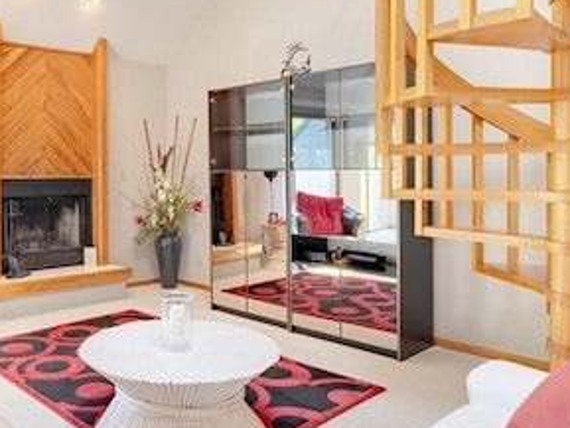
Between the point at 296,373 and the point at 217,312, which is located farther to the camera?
the point at 217,312

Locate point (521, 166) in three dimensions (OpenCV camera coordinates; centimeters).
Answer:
(128, -29, 354)

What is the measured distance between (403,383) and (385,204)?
1.07 meters

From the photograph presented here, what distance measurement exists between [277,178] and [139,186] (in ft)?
5.83

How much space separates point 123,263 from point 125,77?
182cm

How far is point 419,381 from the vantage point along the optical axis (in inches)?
131

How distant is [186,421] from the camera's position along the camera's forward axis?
223 cm

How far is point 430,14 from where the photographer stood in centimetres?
197

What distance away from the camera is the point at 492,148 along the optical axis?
85.4 inches

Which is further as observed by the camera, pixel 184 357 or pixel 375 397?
pixel 375 397

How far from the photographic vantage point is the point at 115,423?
228cm

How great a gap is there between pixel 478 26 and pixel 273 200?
8.57 feet

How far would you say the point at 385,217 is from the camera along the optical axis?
3749mm

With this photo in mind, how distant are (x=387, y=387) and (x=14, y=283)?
272 centimetres

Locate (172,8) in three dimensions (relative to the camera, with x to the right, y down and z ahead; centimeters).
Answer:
(-105, -192, 499)

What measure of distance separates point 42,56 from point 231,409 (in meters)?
3.62

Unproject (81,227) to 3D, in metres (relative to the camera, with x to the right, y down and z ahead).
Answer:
(-1.91, 0.13, 4.96)

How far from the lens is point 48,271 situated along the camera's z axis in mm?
4512

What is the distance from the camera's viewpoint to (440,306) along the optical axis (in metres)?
4.01

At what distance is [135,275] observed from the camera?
539 centimetres

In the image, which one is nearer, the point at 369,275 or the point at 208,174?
the point at 369,275

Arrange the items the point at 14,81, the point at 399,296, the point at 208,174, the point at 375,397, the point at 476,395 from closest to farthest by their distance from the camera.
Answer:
the point at 476,395 < the point at 375,397 < the point at 399,296 < the point at 14,81 < the point at 208,174

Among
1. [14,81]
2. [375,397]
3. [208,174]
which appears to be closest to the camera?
[375,397]
